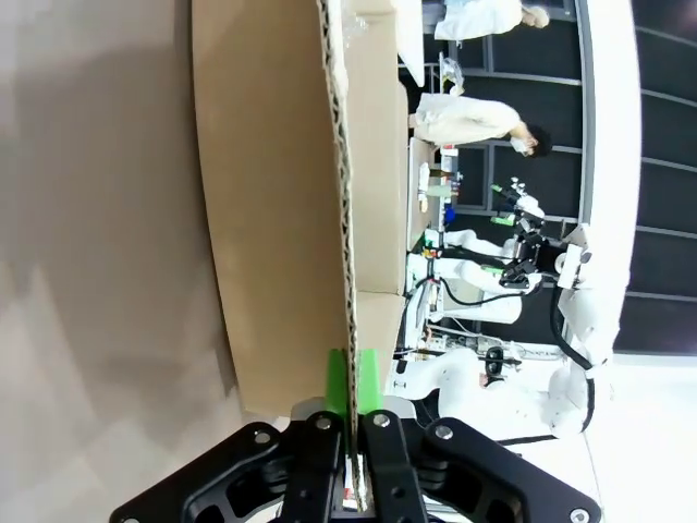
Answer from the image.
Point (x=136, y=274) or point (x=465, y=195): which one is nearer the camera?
point (x=136, y=274)
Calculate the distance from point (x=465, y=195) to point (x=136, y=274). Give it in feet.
around 15.6 ft
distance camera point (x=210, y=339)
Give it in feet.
around 0.9 ft
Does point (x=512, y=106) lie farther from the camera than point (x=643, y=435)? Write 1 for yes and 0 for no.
1
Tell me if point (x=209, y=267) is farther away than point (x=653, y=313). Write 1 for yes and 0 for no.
0
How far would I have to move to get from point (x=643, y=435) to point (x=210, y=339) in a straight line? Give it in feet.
around 14.5 ft
